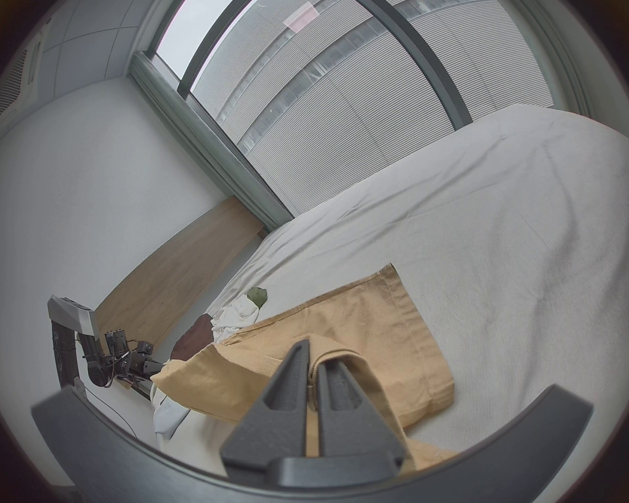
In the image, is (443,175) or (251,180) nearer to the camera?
(443,175)

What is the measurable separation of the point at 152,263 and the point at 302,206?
3.703 feet

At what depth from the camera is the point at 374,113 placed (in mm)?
844

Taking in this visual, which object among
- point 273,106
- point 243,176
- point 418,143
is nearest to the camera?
point 418,143

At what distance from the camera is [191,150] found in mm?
1180

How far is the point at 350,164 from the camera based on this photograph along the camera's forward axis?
3.537 ft

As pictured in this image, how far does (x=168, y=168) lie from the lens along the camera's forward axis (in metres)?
1.057

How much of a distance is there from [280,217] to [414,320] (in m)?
1.342

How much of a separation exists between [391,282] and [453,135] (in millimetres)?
868

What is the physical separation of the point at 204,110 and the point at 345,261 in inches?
69.31

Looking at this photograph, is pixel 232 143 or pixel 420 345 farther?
pixel 232 143

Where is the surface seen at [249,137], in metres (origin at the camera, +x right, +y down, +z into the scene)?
(-0.509, -0.899, 1.178)

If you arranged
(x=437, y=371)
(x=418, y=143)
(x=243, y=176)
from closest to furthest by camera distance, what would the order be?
(x=437, y=371) < (x=418, y=143) < (x=243, y=176)

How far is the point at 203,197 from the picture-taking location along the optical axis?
4.141ft

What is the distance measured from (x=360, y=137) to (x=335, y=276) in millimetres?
979

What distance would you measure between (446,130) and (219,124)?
1682 millimetres

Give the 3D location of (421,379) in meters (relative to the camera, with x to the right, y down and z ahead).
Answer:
(0.111, 0.132, 0.138)

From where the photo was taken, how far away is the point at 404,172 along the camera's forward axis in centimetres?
63.7

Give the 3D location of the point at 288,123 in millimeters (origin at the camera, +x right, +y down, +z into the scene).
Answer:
(-177, -881, 1034)

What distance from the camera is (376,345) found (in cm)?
20.9

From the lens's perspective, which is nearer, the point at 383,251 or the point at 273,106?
the point at 383,251

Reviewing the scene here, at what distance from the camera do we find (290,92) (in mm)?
898

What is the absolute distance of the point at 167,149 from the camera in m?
1.062
